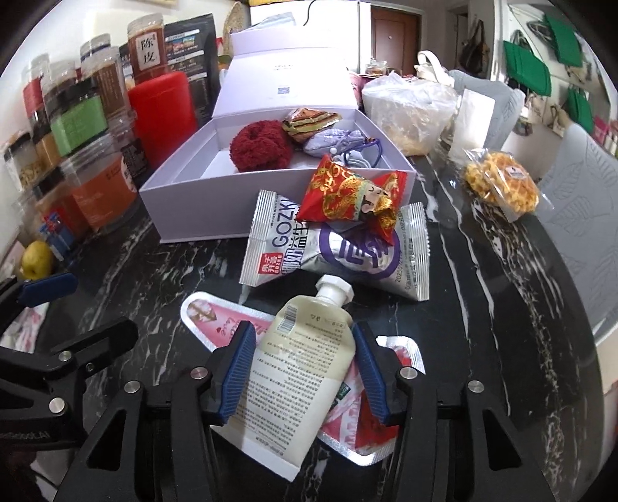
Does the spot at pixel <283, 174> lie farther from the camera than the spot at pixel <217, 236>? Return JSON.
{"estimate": false}
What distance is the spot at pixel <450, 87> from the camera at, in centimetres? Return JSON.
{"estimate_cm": 24.8}
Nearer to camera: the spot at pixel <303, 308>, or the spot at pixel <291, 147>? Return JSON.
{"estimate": "spot at pixel <303, 308>"}
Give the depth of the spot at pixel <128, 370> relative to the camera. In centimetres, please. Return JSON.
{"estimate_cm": 11.7}
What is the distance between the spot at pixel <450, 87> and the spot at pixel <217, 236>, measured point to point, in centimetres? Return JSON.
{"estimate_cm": 40.9}
